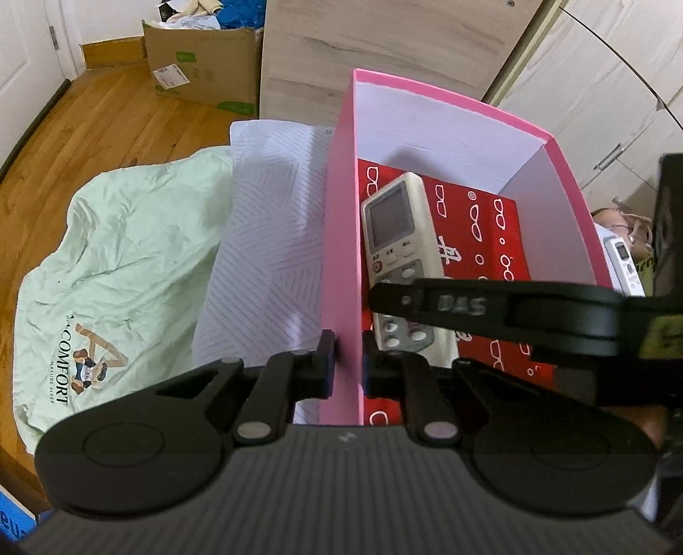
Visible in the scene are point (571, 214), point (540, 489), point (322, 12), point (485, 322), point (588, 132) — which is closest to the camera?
point (540, 489)

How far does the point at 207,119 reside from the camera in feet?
2.43

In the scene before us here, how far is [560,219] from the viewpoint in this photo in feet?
0.79

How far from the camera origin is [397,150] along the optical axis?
0.907ft

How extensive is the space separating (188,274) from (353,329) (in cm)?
51.0

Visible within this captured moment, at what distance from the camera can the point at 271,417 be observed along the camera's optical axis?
62mm

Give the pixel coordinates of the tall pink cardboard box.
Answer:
(341, 221)

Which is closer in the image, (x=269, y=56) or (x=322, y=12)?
(x=322, y=12)

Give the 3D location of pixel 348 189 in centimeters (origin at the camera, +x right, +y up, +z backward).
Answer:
(0.2, 4.2, -17.7)

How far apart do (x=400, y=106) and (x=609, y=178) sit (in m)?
0.78

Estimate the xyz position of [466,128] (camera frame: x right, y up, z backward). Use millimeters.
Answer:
(107, 120, -248)

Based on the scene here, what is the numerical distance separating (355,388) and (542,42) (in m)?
0.61

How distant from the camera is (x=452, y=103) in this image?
0.23 m

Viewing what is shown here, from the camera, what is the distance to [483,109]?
0.748 ft

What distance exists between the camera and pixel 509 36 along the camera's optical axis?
404mm

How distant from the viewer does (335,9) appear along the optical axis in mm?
421

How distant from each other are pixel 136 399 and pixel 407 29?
0.61 meters

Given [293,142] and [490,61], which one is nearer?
[293,142]
